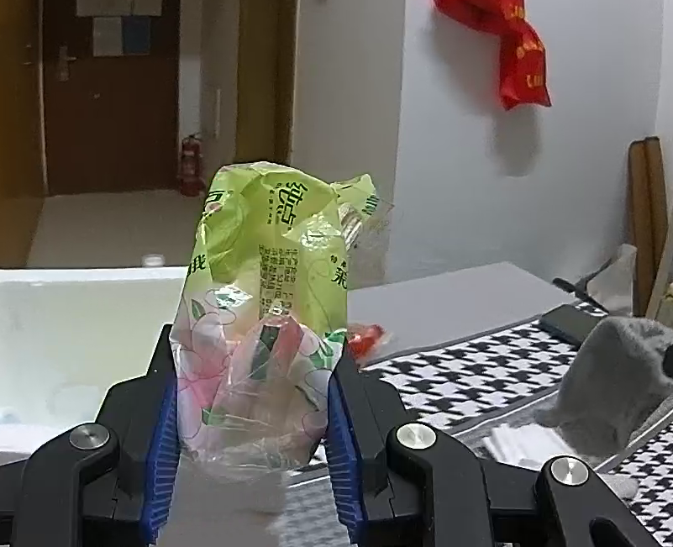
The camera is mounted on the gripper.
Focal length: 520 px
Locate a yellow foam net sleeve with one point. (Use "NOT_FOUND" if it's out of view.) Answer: NOT_FOUND
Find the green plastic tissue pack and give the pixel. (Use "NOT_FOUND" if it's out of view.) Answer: <270, 292>
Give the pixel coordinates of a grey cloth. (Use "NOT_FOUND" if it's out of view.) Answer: <617, 376>
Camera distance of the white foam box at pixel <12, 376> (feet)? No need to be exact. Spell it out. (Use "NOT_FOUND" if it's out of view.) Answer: One foot.
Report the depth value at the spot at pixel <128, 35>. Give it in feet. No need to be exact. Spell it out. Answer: Eleven feet.
